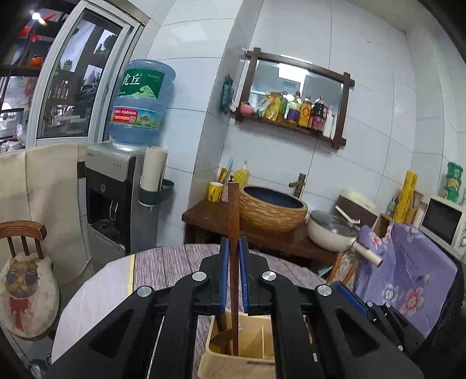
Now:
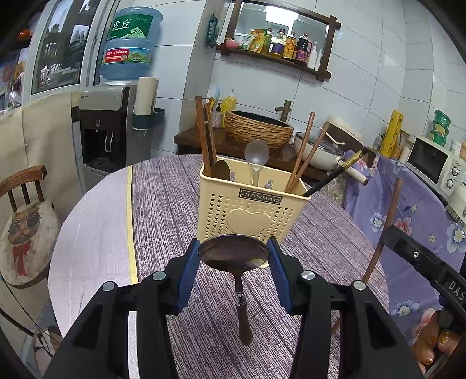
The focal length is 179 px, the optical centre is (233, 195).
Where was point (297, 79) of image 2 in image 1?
[312, 149]
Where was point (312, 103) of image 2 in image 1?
[327, 174]
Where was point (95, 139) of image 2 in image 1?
[101, 200]
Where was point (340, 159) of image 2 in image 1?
[354, 240]
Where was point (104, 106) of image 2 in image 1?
[110, 173]
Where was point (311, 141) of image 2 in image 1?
[325, 222]
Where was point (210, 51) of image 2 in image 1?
[224, 117]
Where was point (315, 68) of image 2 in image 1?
[331, 137]
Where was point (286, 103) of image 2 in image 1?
[300, 177]
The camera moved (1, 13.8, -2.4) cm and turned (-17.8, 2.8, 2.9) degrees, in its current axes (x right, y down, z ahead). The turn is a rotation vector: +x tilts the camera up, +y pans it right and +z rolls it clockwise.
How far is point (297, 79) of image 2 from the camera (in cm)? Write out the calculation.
Match in image 1: (312, 149)
Lens distortion: too large to triangulate
Estimated depth ≈ 95.2 cm
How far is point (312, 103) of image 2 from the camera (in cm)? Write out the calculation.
Match in image 1: (327, 174)
Lens distortion: too large to triangulate
Estimated depth ≈ 101.5 cm
